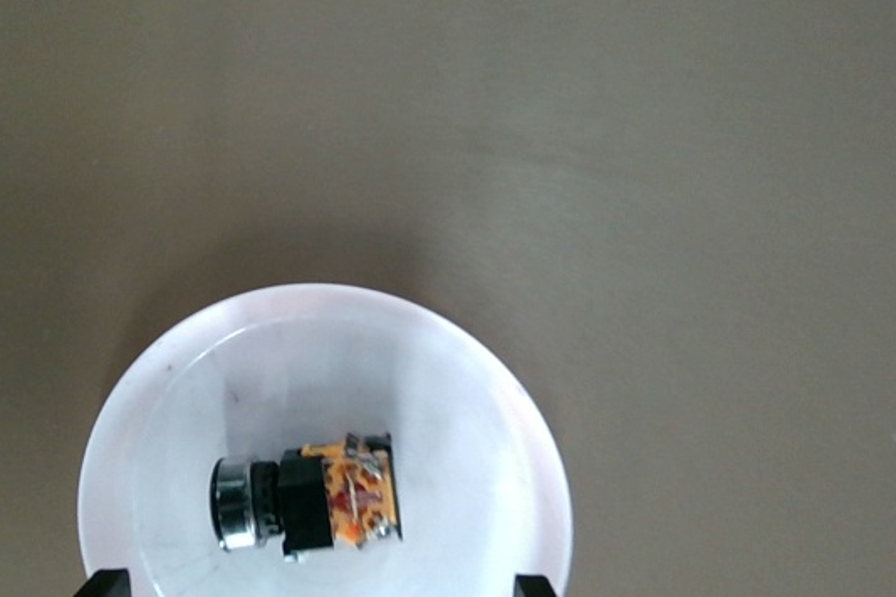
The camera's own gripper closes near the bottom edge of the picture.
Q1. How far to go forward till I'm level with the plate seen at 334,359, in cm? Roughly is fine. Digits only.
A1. 9

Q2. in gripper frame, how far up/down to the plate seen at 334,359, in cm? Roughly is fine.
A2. up 5

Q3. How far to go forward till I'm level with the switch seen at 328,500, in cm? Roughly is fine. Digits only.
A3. 6

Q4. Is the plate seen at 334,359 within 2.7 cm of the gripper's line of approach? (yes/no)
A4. No

